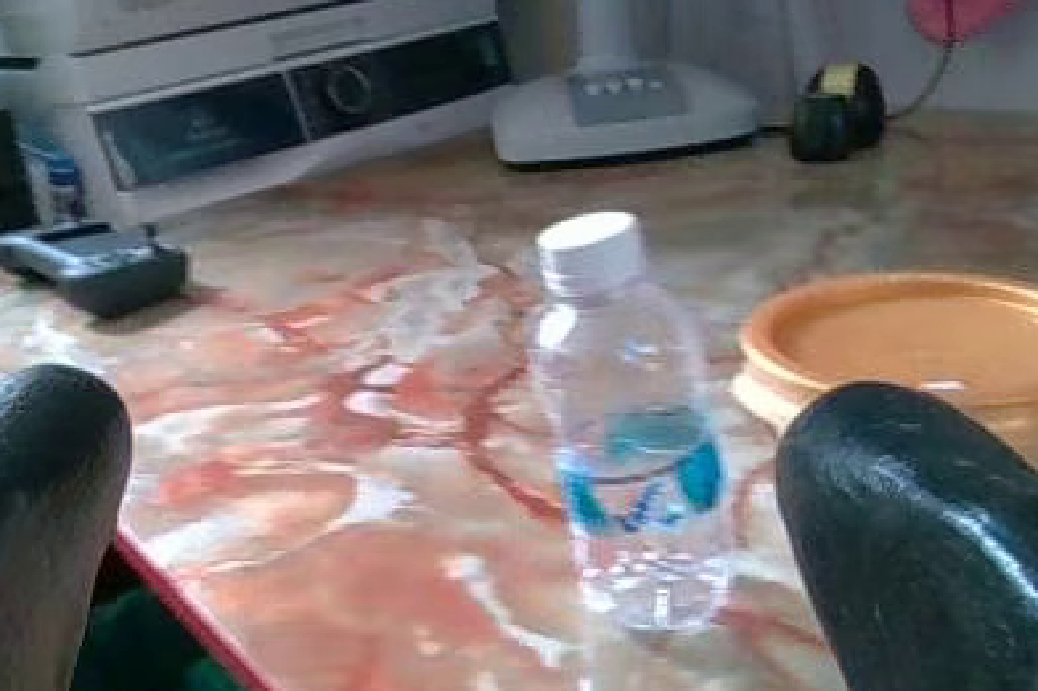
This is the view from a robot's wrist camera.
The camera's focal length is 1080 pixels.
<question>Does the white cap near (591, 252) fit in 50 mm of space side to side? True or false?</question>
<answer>True.</answer>
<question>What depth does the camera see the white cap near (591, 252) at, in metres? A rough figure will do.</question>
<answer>0.31</answer>
